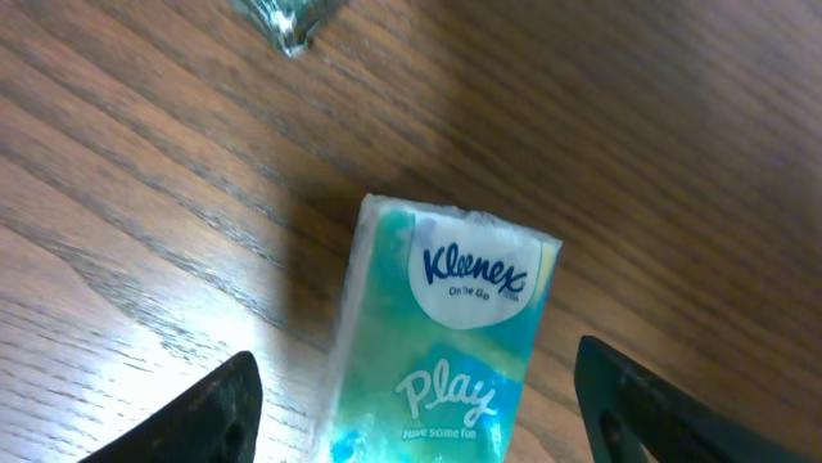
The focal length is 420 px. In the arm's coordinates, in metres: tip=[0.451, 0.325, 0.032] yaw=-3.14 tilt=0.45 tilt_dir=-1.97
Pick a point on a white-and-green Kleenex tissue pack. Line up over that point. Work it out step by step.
White-and-green Kleenex tissue pack: pixel (452, 269)
Where the gripper would land: (405, 381)
Error right in the picture: about 0.011 m
Error up in the picture: about 0.025 m
Picture right, in the arm's axes = (cos(yaw), sin(yaw)) = (cos(-3.14), sin(-3.14)) = (-1.000, -0.002)
Picture up, in the arm's axes = (-sin(yaw), cos(yaw)) = (0.002, -1.000)
Move = error right * picture right + error up * picture up = 0.011 * (-1.000, -0.002) + 0.025 * (0.002, -1.000) = (-0.011, -0.025) m
Target = tip + move = (0.451, 0.325) + (-0.011, -0.025) = (0.440, 0.300) m
Length of the move = sqrt((-0.011)^2 + (-0.025)^2) = 0.027 m
Lined up already (within 0.02 m)? 0.027 >= 0.02, so no
